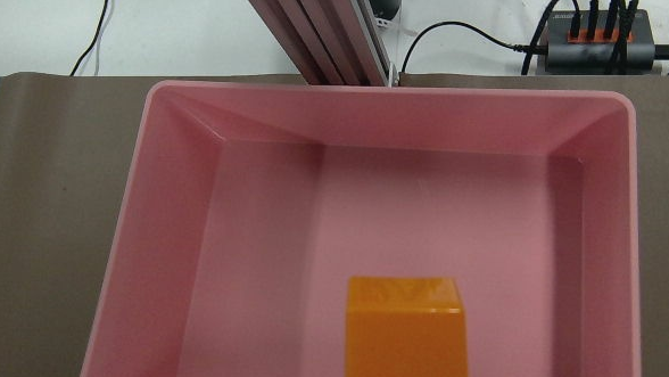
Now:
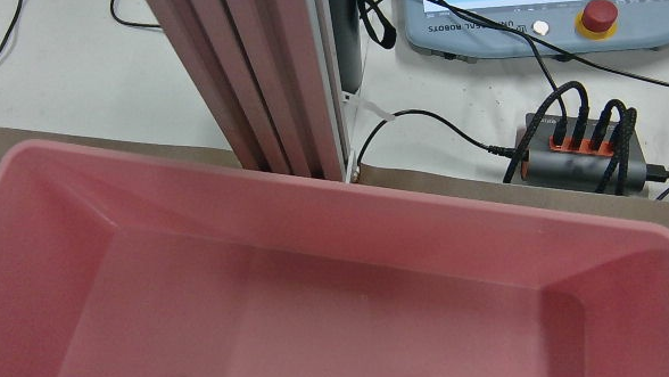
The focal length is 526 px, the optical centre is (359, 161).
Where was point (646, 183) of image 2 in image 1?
[656, 62]
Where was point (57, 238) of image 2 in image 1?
[187, 150]
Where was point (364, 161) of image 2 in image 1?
[407, 70]
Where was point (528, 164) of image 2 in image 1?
[548, 57]
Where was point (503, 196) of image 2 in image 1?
[513, 84]
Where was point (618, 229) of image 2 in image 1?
[584, 98]
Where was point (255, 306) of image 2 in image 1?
[331, 188]
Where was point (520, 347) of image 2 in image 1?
[532, 199]
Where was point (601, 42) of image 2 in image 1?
out of view
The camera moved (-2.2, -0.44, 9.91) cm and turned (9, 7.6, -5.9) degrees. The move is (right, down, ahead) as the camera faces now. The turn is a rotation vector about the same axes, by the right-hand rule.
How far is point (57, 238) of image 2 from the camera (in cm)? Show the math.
Same point in image 1: (187, 150)
Lens distortion: small
Corrected for the turn = (187, 150) rotated by (-9, -7.6, 5.9) degrees = (102, 212)
Disparity in x = 102 - 57 = 45 px
Pixels from centre = 102 - 359 = -257 px
Depth = (focal length * move right - pixels from centre * move ahead) / disparity = (526 * (-2.2) - (-257) * 9.91) / 45 = (-1157.2 - (-2546.87)) / 45 = 1389.67 / 45 = 30.9 cm
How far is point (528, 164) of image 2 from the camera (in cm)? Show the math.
Same point in image 1: (548, 57)
Lens distortion: small
Corrected for the turn = (548, 57) rotated by (-9, -7.6, 5.9) degrees = (475, 159)
Disparity in x = 475 - 528 = -53 px
Pixels from centre = 475 - 359 = 116 px
Depth = (focal length * move right - pixels from centre * move ahead) / disparity = (526 * (-2.2) - 116 * 9.91) / (-53) = (-1157.2 - 1149.56) / (-53) = -2306.76 / (-53) = 43.5 cm
